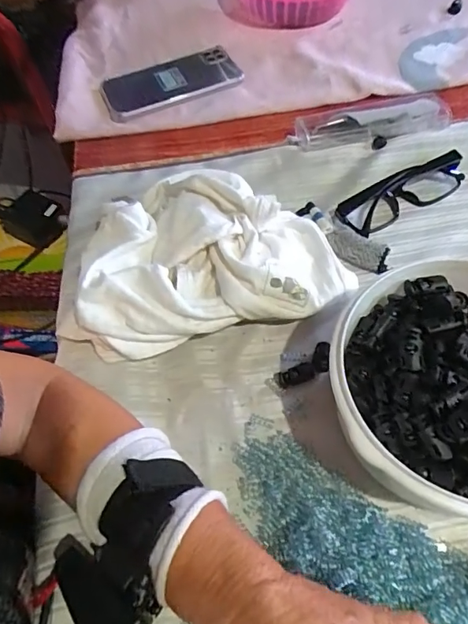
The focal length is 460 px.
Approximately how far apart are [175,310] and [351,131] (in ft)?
0.928

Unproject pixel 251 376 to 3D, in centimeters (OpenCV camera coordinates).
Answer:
(1.4, 5.0, 36.1)

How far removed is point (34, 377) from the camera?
29.3cm

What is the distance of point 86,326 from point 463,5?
27.32 inches

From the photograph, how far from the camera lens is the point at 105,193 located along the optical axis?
49.8 cm

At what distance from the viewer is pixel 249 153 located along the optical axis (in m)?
0.505

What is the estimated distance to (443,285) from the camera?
0.315m

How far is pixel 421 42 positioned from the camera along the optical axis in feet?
2.030

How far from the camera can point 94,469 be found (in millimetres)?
252

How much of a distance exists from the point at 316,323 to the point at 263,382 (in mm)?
67

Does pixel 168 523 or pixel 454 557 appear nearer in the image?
pixel 168 523

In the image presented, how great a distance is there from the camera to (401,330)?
30.3 cm

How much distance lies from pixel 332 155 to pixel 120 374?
30.5 cm

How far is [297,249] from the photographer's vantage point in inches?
15.39

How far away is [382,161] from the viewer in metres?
0.459

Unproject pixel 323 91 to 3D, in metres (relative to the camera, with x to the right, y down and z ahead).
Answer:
(0.105, -0.260, 0.542)

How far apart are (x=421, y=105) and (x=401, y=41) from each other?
0.228 metres

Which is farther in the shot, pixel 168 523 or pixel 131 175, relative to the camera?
pixel 131 175

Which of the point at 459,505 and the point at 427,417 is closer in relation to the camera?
the point at 459,505

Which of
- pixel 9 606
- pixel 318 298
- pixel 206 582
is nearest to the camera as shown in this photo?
pixel 206 582

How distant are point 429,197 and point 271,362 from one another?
240 millimetres

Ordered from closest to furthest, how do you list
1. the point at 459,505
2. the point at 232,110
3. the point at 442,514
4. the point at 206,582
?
the point at 206,582 → the point at 459,505 → the point at 442,514 → the point at 232,110

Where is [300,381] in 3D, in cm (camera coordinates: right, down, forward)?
(5.1, 5.3, 35.1)
